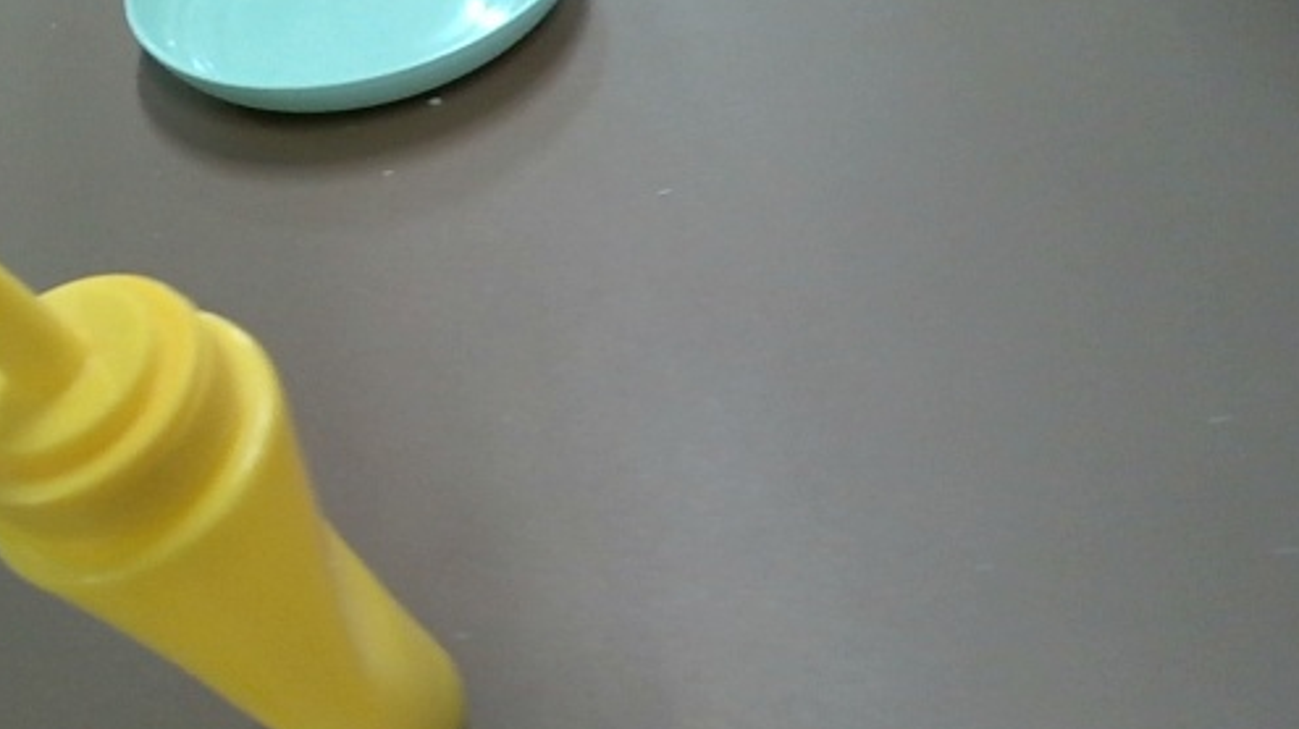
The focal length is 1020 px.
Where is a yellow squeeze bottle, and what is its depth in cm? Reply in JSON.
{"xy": [122, 444], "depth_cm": 13.4}
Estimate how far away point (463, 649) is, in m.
0.266
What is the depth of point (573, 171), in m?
0.363
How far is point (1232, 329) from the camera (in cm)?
28.8
